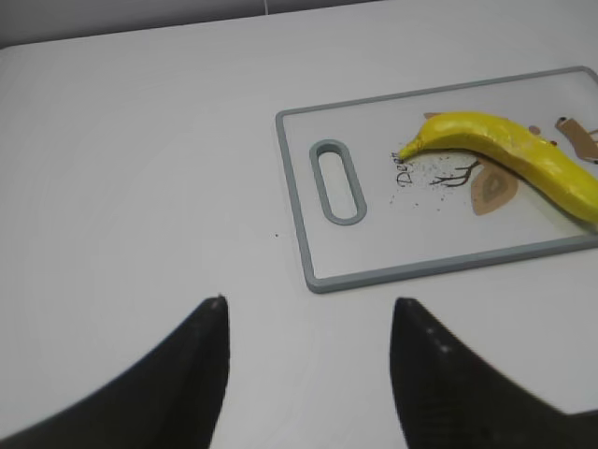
Guess how far point x=291, y=129 is from the lens.
A) 0.49 m B) 0.86 m C) 1.52 m
A

Report the depth value at point x=530, y=379.
A) 0.33 m B) 0.13 m C) 0.21 m D) 0.51 m
A

What's the z-distance of point x=177, y=213 from the camera?
A) 0.43 m B) 0.71 m
A

